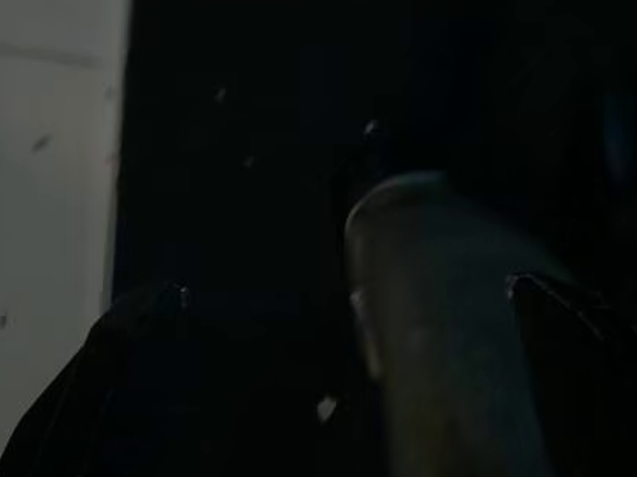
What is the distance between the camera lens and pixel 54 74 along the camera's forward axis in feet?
1.930

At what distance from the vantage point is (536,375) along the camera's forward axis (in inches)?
3.98

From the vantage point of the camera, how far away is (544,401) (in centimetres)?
9.7

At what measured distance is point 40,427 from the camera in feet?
0.229

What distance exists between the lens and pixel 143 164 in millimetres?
596

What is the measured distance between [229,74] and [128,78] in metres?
0.097

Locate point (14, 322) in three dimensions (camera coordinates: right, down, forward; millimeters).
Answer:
(-322, 89, 657)

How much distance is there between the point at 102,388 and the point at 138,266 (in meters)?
0.559

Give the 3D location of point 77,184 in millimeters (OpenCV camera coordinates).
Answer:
(-236, -53, 607)

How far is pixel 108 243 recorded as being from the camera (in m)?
0.616

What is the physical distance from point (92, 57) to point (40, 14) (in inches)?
2.59

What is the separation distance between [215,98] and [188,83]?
0.030 m

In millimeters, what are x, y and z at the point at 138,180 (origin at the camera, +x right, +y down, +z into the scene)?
(-173, -56, 599)

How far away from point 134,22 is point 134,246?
0.212 metres

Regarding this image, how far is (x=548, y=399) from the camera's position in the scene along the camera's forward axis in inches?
3.75

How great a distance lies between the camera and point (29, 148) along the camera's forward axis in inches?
23.96

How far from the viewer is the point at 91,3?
56.8 centimetres
